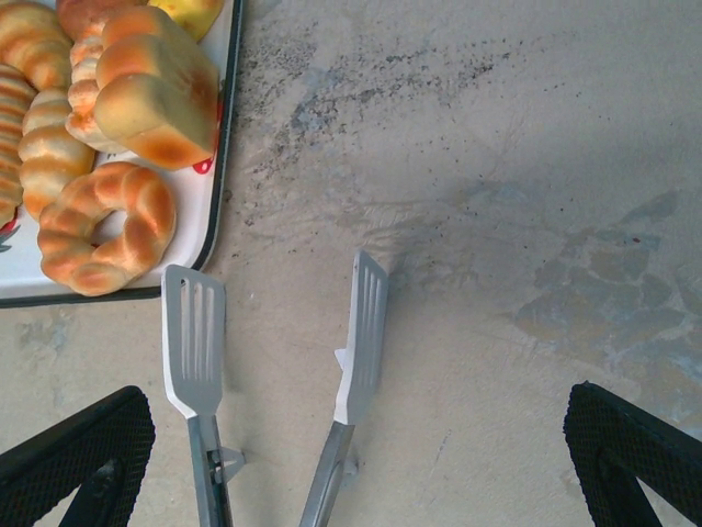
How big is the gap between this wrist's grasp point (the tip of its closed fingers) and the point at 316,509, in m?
0.141

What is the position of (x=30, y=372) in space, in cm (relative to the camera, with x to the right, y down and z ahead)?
(-24.3, 8.4, 32.2)

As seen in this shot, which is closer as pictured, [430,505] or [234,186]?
[430,505]

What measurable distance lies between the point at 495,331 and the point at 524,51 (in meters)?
0.194

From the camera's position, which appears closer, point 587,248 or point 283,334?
point 587,248

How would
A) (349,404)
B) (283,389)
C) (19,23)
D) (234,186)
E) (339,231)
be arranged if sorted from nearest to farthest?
(349,404) < (283,389) < (339,231) < (234,186) < (19,23)

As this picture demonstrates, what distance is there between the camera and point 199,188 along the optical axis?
0.327 metres

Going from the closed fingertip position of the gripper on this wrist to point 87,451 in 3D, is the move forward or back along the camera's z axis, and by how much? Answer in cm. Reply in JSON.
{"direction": "back", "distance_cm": 2.0}

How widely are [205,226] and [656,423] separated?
29.2 centimetres

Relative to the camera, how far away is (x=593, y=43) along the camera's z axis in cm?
28.2

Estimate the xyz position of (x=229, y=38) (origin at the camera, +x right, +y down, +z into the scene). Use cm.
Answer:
(-10.0, -18.2, 35.1)

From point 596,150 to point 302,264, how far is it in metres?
0.197

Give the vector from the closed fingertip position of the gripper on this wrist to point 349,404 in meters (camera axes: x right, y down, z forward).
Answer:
(-0.002, 0.038, 0.115)

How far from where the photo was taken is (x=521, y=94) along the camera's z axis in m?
0.284

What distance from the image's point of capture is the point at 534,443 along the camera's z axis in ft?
0.734

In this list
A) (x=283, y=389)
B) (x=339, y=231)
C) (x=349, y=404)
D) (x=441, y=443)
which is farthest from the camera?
(x=339, y=231)

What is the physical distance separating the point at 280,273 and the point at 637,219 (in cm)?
21.9

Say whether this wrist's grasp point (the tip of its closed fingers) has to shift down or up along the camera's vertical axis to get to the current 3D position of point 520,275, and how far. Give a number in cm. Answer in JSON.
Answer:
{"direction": "up", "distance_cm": 2.4}

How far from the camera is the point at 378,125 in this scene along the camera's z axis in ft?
1.005

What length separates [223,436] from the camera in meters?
0.268

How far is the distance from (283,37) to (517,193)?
0.233m

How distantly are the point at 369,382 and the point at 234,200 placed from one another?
0.171 metres

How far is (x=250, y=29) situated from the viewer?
369 mm

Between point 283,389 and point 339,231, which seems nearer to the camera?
point 283,389

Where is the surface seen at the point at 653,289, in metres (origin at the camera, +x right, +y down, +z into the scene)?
(0.164, 0.015, 0.230)

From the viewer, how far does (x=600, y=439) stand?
0.085 metres

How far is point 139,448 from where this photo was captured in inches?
3.60
